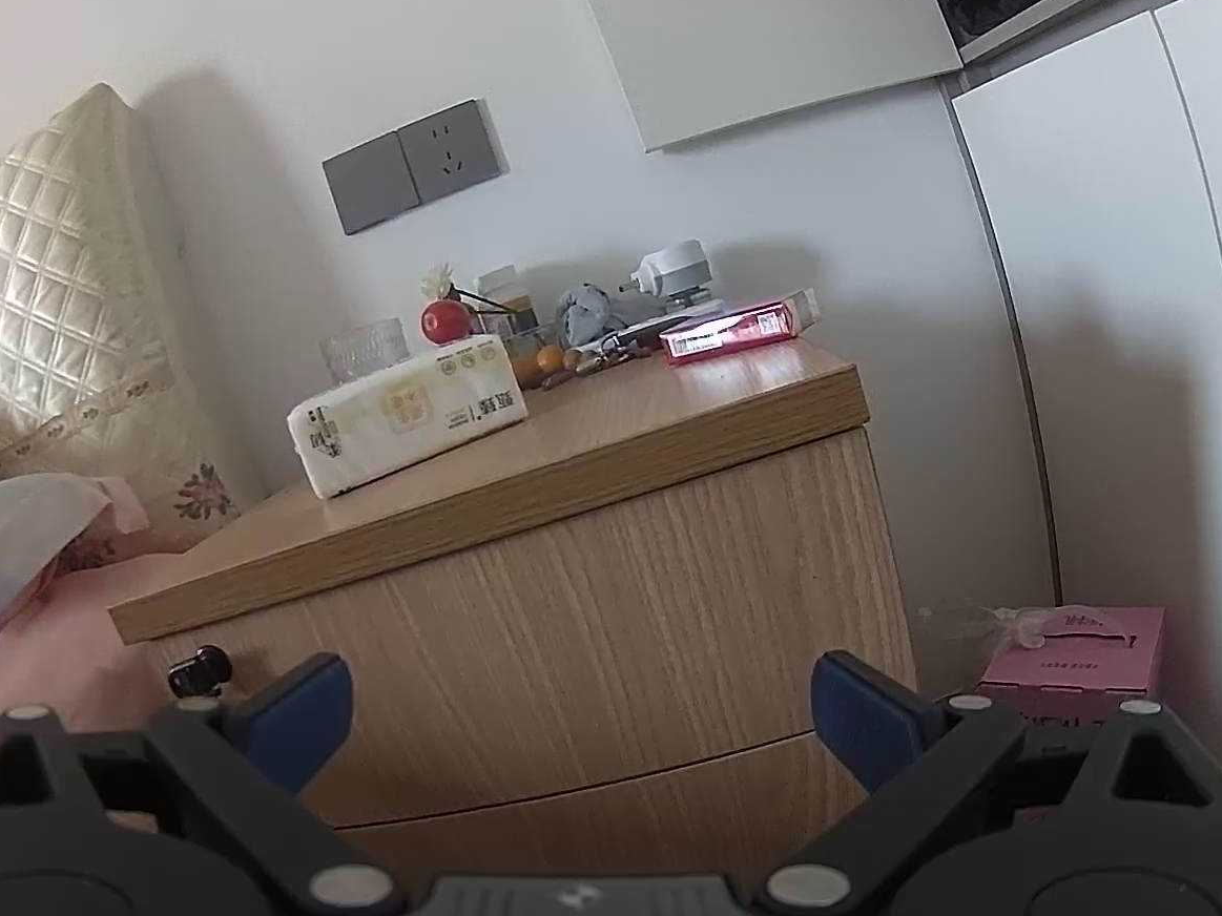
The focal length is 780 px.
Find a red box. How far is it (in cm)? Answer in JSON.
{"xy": [733, 332], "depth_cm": 43.7}
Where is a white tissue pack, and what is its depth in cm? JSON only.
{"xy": [408, 424], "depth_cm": 44.1}
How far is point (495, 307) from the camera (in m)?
0.69
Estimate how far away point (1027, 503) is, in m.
0.79
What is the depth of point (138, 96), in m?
0.71
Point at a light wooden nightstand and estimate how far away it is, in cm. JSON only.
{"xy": [571, 498], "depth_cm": 32.7}
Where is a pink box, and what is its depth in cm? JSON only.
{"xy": [1075, 656], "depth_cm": 55.3}
